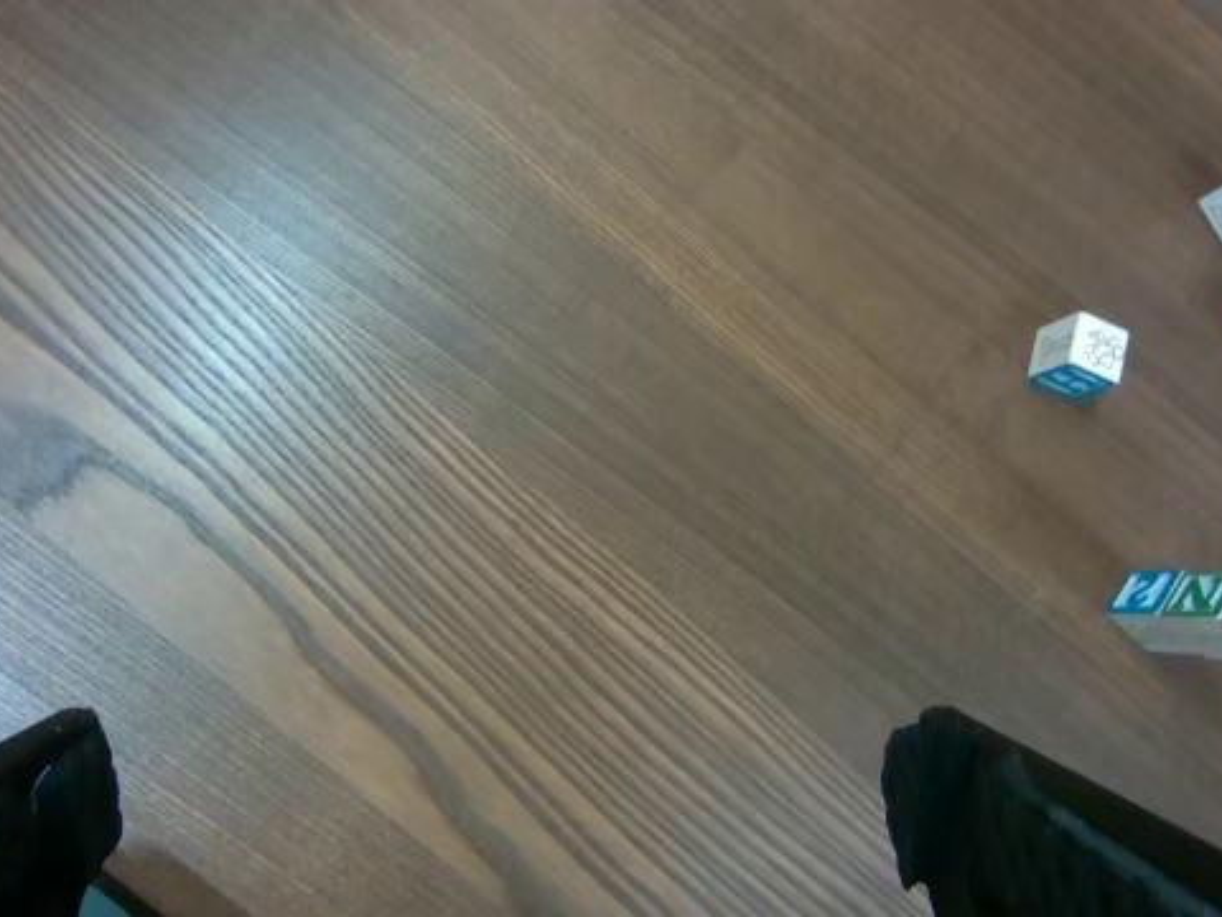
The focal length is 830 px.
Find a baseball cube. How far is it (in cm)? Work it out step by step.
Location: (1080, 347)
Edge pixels: (1070, 399), (1087, 314)
Span in the image = sqrt((1087 - 1070)**2 + (399 - 314)**2) = 87 px
Real span ~ 4.5 cm
Depth = focal length * real span / span in the image = 830 * 4.5 / 87 = 42.9 cm
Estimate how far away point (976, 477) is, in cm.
42.7
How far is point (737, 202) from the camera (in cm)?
43.3
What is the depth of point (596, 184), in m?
0.421
